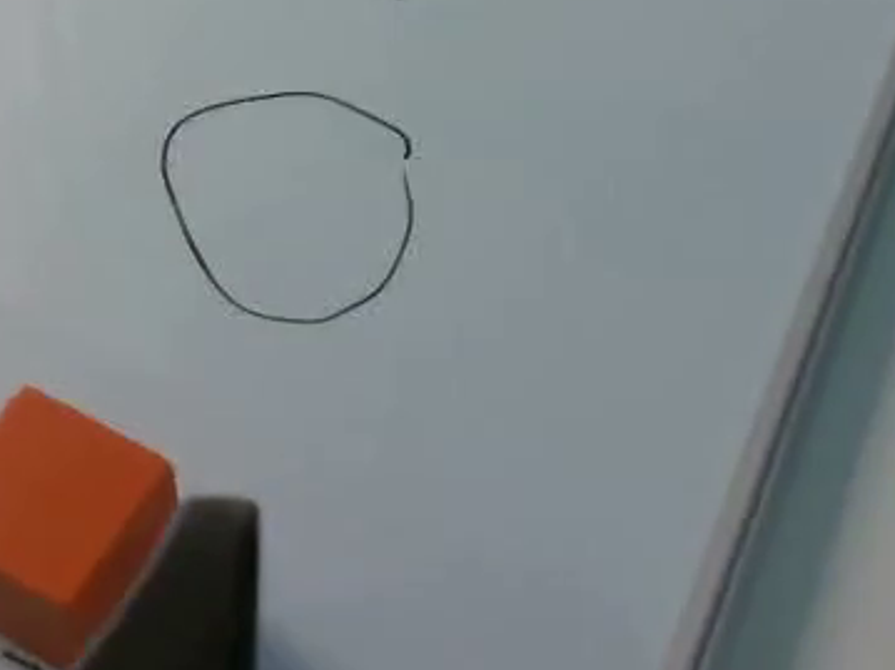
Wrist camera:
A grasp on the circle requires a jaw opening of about eight centimetres.
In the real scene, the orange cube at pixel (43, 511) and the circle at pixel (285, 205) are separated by seventeen centimetres, point to point.
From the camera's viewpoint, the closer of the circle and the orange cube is the orange cube.
